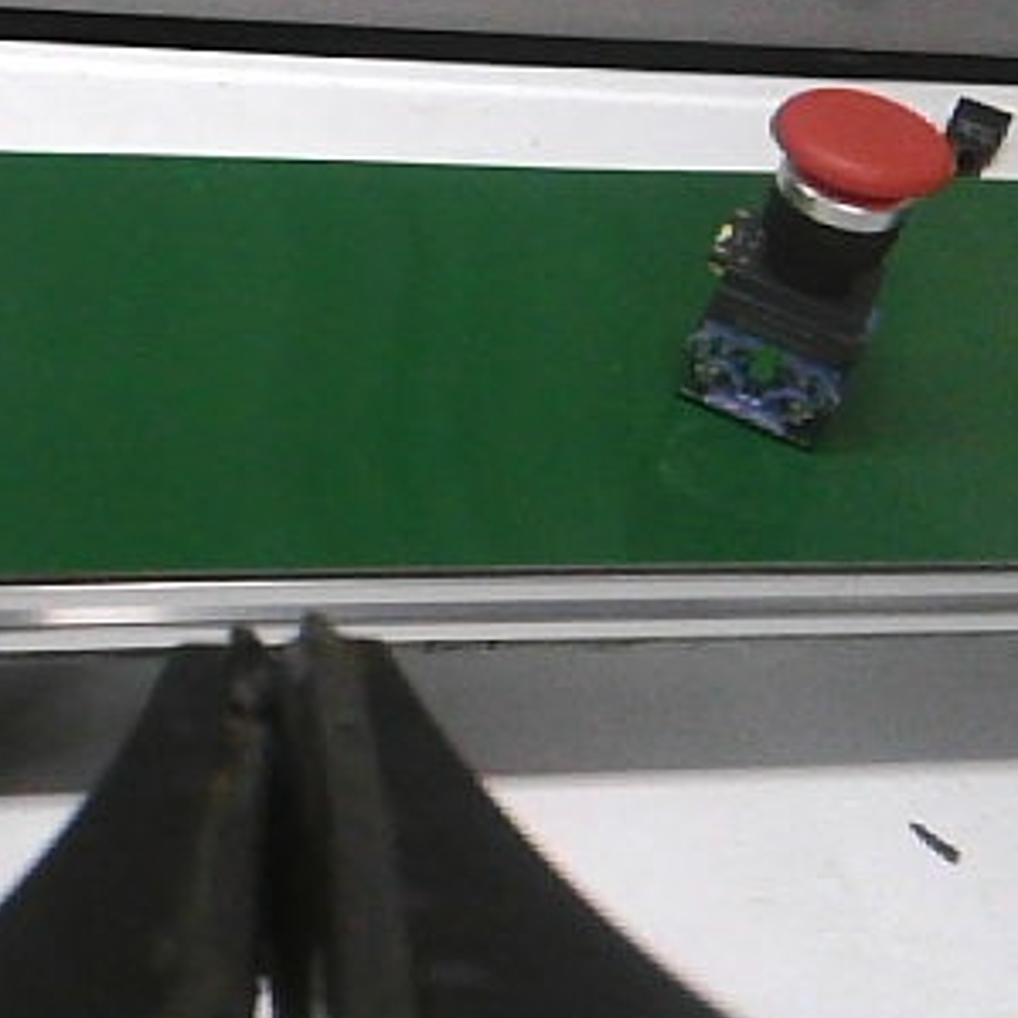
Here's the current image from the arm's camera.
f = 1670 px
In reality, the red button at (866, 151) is four centimetres wide.
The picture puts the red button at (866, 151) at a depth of thirty-eight centimetres.
